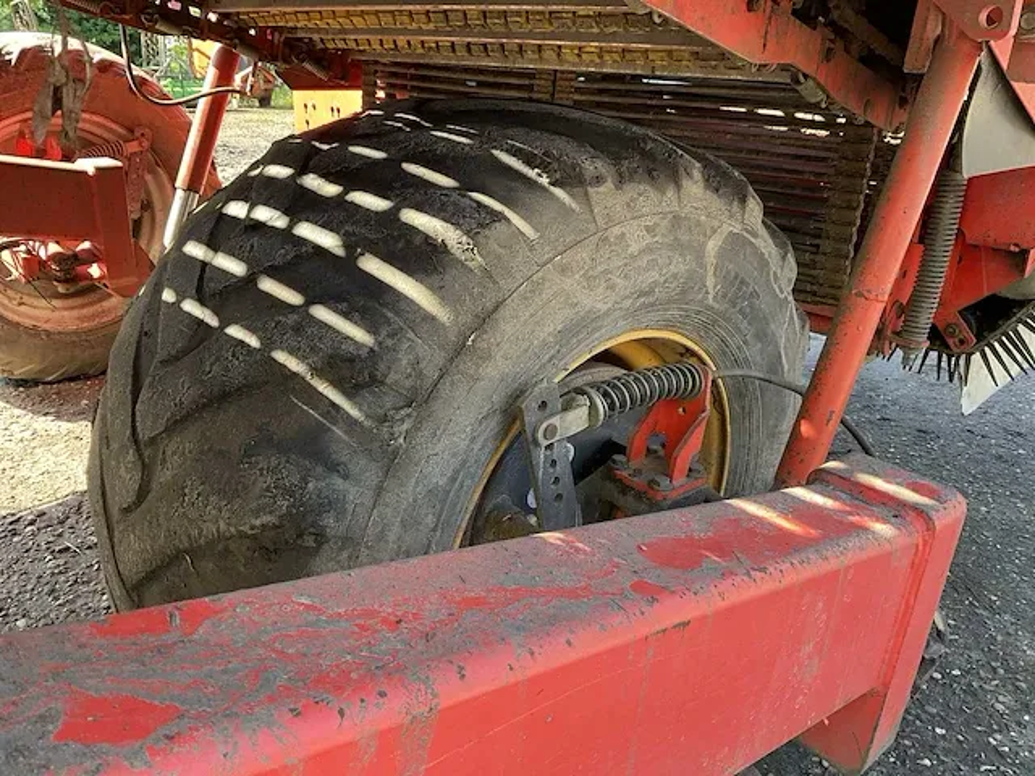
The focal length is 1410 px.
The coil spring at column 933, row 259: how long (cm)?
41.3cm
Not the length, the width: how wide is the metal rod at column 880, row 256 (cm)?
7.0cm
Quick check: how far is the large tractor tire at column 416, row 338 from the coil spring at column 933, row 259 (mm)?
1333mm
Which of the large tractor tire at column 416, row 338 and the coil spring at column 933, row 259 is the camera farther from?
the coil spring
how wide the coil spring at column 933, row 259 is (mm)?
54mm
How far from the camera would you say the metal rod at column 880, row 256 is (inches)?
95.0in
